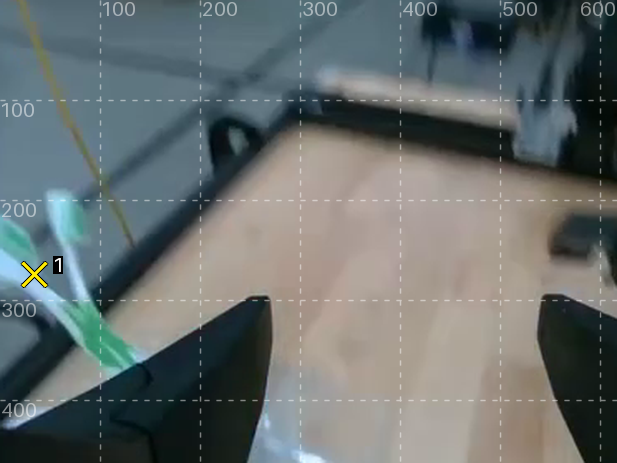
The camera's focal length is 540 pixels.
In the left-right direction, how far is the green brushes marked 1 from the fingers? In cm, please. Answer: 17.3cm to the left
